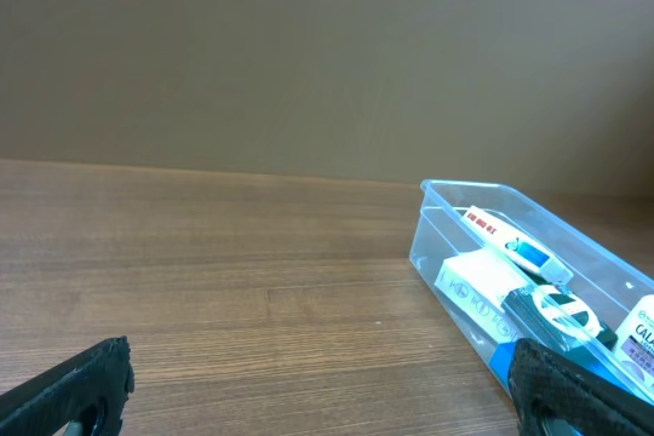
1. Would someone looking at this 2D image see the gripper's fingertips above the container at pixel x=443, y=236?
Nope
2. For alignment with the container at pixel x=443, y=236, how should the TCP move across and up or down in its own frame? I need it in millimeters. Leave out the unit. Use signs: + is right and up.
[126, -124]
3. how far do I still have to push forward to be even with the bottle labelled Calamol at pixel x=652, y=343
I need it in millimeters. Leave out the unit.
153
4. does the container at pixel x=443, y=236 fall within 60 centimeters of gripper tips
Yep
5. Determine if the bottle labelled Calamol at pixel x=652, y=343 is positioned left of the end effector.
Nope
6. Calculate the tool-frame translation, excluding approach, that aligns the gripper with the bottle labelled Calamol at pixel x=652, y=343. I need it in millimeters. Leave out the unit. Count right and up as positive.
[250, -142]
